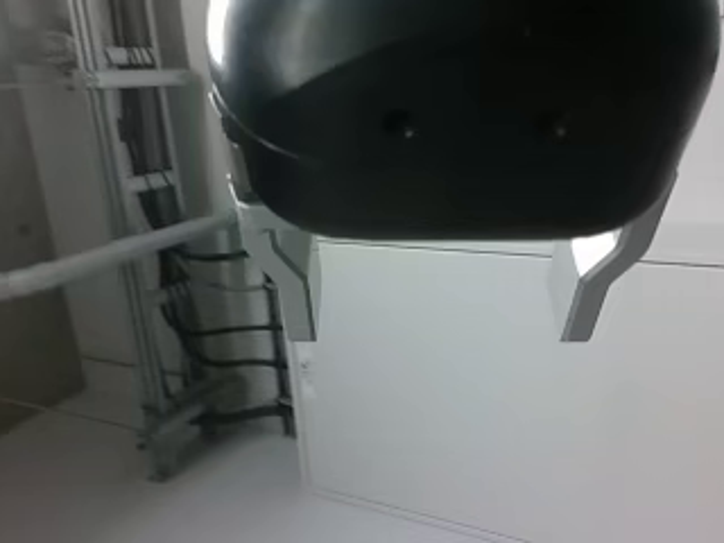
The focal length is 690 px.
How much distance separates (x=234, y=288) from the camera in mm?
1981

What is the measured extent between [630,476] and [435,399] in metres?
0.426

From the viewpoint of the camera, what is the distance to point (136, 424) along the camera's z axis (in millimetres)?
2143

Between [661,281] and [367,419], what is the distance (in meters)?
0.746

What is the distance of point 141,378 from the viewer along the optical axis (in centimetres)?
186.5

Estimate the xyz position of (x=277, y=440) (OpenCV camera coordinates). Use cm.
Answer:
(-25.4, 50.6, 205.7)

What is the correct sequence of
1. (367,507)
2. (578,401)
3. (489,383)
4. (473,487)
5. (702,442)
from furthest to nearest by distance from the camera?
1. (367,507)
2. (473,487)
3. (489,383)
4. (578,401)
5. (702,442)

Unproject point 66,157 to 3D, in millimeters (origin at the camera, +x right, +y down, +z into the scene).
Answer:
(-913, -353, 2186)

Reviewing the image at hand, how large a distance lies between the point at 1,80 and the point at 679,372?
195.4 centimetres

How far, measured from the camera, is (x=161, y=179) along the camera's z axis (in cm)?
183.2

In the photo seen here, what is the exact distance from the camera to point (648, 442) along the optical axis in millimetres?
1302

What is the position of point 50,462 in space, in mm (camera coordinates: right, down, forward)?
(-910, 561, 2041)

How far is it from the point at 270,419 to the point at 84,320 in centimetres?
81.2

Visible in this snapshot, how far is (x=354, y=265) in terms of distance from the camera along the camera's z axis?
152.1 centimetres

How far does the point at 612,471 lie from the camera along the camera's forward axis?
1.356 m

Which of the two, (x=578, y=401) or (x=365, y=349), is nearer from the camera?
(x=578, y=401)

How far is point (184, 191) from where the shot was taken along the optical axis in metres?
1.969

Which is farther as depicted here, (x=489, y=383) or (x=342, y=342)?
(x=342, y=342)

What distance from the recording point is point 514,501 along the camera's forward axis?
1488 millimetres

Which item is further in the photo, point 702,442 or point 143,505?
point 143,505

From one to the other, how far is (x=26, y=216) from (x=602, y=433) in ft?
6.077

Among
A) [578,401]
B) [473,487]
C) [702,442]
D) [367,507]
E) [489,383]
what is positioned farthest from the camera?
[367,507]

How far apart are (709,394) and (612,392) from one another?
0.560 feet
